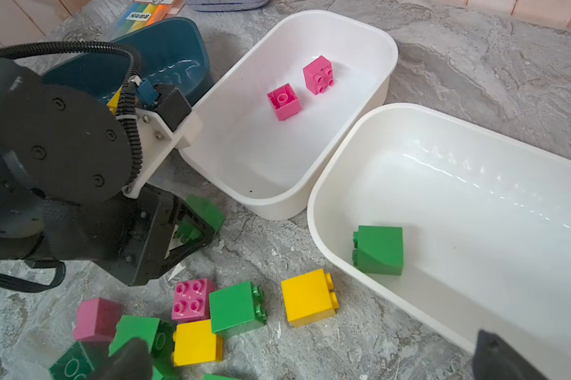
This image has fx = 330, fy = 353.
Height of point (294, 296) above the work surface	3 centimetres
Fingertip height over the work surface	21 centimetres
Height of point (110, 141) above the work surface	19 centimetres
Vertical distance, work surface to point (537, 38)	0 centimetres
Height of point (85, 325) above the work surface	3 centimetres
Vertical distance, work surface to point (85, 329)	3 centimetres
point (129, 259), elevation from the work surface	10 centimetres
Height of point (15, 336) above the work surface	0 centimetres
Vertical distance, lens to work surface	32 centimetres
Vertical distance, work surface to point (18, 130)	23 centimetres
